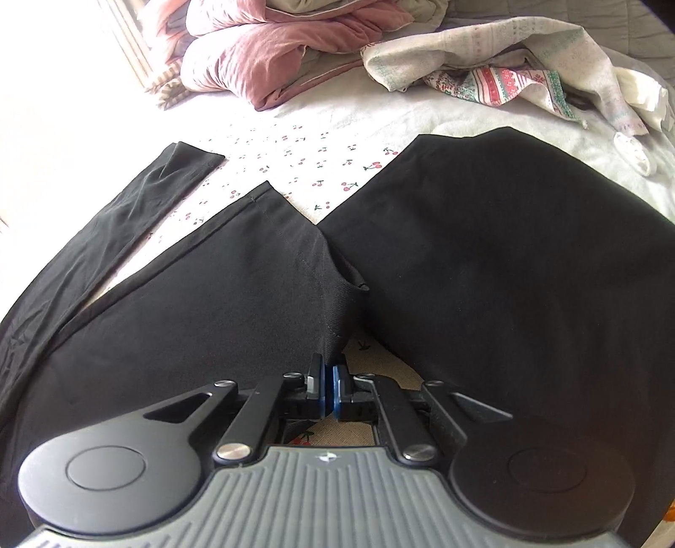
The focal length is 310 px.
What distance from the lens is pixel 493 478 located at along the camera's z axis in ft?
0.147

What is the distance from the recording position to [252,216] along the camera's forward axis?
0.885 feet

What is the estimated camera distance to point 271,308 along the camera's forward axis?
0.681ft

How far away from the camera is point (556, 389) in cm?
11.8

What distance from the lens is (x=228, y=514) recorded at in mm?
39

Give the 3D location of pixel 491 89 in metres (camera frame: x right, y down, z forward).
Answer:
(0.200, -0.243, 0.289)

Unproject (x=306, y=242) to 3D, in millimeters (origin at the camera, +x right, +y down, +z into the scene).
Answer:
(-15, -34, 226)

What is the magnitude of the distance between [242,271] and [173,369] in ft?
0.302

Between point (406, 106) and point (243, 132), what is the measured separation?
230mm

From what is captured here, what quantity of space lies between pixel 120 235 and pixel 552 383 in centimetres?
45.3

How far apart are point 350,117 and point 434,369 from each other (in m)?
0.319

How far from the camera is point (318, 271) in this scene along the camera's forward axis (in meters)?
0.206

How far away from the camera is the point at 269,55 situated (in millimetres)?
382

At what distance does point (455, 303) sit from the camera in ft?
0.524

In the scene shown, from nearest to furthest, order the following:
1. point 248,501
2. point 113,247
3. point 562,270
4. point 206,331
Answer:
point 248,501 → point 562,270 → point 206,331 → point 113,247

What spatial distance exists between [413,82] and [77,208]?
693mm

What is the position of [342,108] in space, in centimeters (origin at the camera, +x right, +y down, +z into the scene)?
(1.9, -24.0, 36.9)

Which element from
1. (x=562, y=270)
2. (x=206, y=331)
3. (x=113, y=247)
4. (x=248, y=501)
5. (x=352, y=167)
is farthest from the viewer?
(x=113, y=247)

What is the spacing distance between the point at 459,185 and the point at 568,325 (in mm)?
124

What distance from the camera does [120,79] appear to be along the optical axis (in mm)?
1502

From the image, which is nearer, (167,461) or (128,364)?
(167,461)

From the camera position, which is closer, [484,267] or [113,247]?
[484,267]

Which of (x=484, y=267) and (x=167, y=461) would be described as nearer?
(x=167, y=461)
